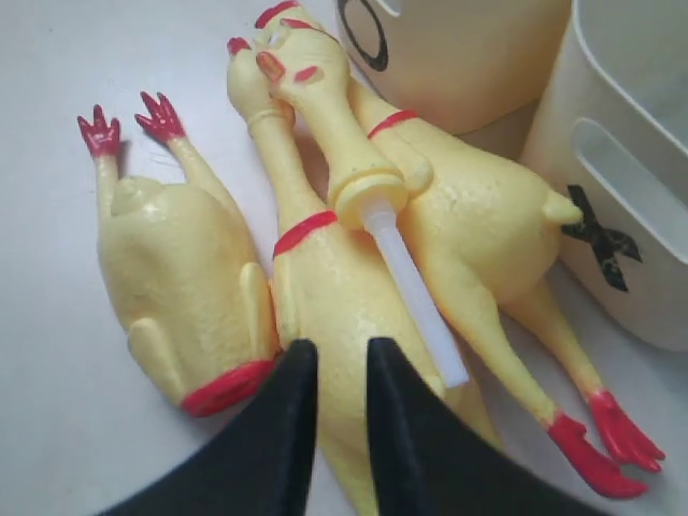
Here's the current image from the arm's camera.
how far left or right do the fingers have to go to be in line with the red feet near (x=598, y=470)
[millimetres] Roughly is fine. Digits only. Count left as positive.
-114
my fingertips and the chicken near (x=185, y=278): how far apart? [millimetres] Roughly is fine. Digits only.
166
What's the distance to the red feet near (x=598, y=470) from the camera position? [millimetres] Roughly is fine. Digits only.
240
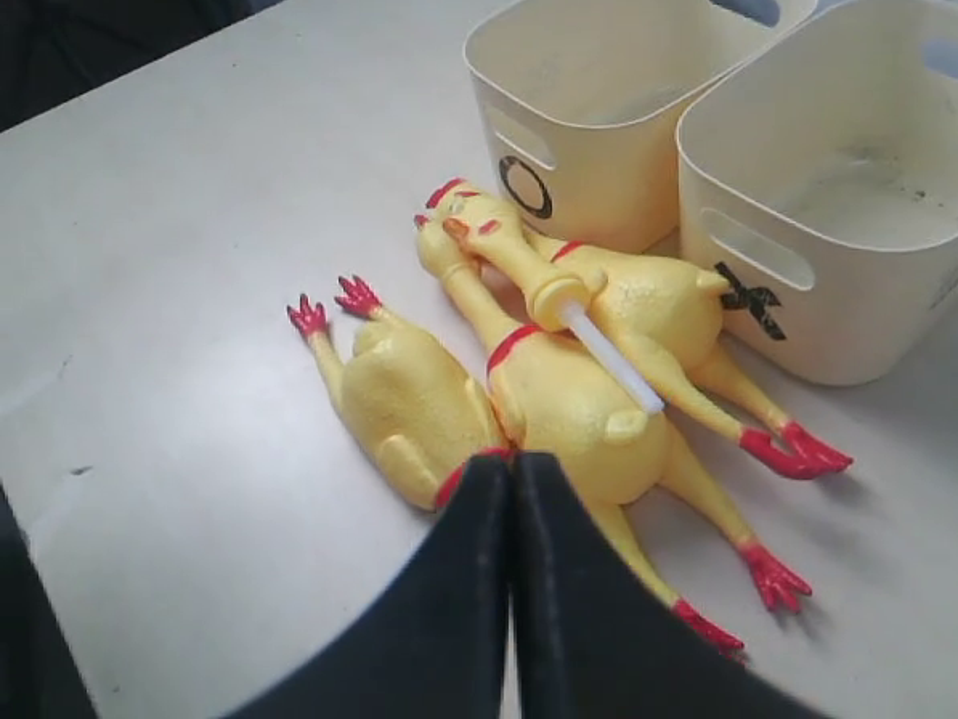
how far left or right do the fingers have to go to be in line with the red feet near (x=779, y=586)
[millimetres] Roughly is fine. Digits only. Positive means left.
-147
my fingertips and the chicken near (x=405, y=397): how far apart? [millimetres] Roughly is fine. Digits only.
369
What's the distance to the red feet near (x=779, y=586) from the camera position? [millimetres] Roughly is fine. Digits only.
433
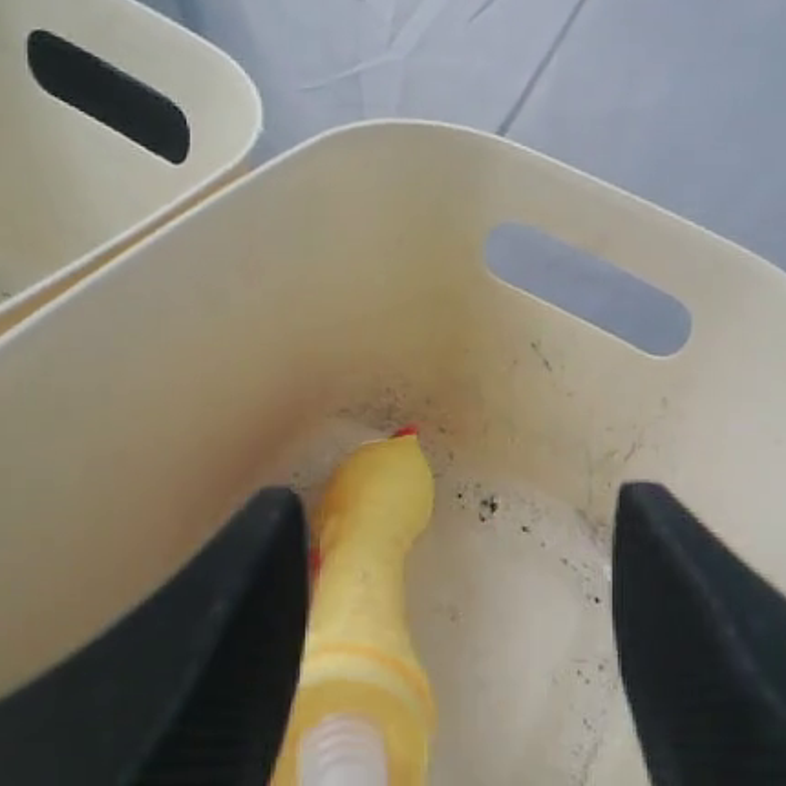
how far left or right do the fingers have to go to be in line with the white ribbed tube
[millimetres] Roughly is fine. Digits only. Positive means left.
26
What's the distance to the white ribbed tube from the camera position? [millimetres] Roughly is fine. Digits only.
195
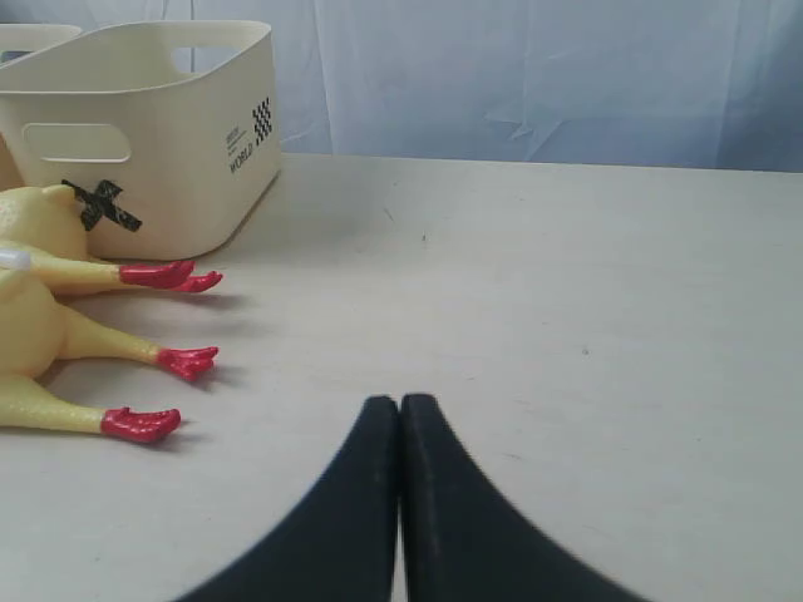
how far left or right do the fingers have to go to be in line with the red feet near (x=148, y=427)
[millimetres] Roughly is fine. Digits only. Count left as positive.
136
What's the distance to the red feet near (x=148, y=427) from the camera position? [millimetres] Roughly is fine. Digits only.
339
